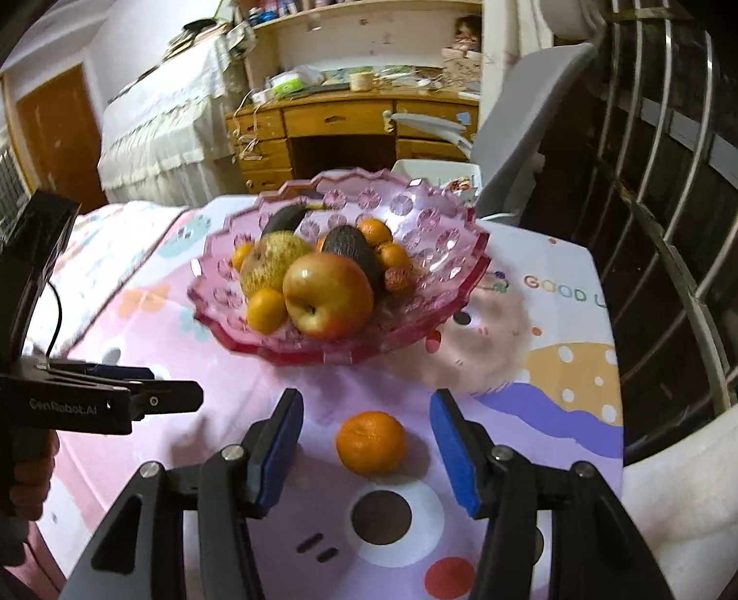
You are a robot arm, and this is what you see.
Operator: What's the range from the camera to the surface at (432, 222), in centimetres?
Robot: 30.1
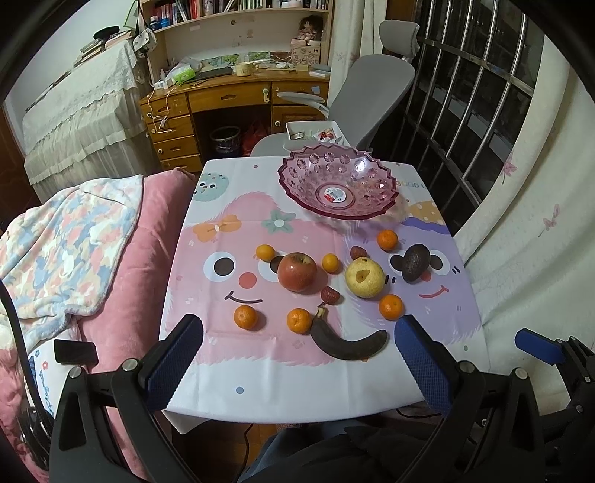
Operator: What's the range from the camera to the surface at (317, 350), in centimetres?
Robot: 34.9
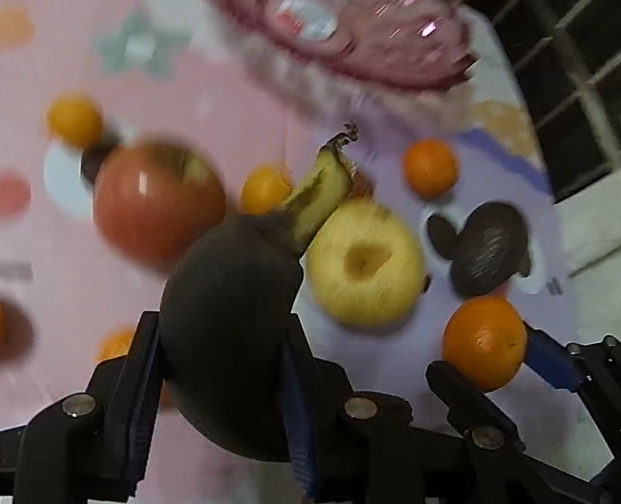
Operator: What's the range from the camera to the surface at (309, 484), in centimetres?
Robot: 7.0
